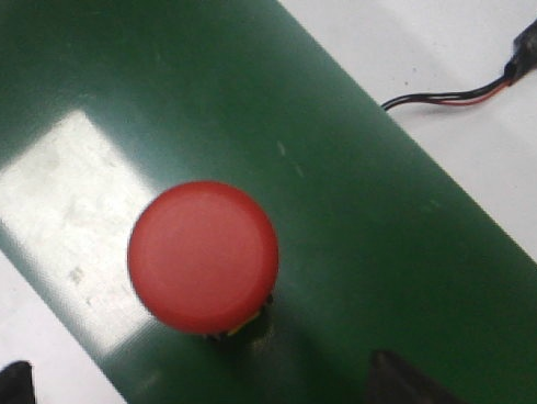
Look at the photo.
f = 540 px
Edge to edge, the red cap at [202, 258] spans 2.8 cm.
